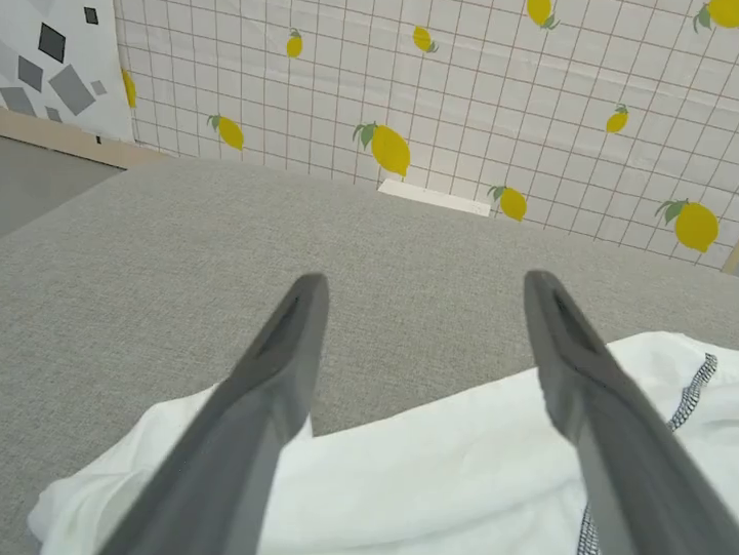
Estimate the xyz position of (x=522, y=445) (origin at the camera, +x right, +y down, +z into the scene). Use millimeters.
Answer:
(74, 81, 242)

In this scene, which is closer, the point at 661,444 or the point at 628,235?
the point at 661,444

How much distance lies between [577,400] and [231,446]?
0.178 ft

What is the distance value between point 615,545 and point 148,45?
116.1 centimetres

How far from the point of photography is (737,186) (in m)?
0.822

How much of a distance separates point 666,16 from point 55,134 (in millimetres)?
1291

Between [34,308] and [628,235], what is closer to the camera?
[34,308]

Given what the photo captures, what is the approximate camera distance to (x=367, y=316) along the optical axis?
31.8 cm

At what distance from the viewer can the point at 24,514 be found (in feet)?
0.687

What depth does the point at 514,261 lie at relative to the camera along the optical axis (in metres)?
0.394

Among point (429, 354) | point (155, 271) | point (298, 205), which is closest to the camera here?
point (429, 354)

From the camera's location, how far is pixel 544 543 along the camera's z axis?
0.209 m

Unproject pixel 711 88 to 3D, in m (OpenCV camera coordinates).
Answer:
(0.558, -0.308, 0.756)

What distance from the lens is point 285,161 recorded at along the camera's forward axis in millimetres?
1052

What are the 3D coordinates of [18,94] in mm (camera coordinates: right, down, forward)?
(-803, -419, 1163)

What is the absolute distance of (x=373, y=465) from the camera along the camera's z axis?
232 millimetres

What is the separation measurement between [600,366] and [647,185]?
93.2cm

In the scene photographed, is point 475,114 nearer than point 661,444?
No

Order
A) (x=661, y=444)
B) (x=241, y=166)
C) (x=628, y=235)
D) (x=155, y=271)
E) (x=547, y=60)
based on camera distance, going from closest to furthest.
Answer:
(x=661, y=444)
(x=155, y=271)
(x=241, y=166)
(x=547, y=60)
(x=628, y=235)

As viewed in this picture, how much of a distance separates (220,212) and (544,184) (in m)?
0.695

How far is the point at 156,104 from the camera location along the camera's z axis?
1.072 m

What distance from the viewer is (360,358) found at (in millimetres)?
288

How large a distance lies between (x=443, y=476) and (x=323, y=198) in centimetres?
28.6
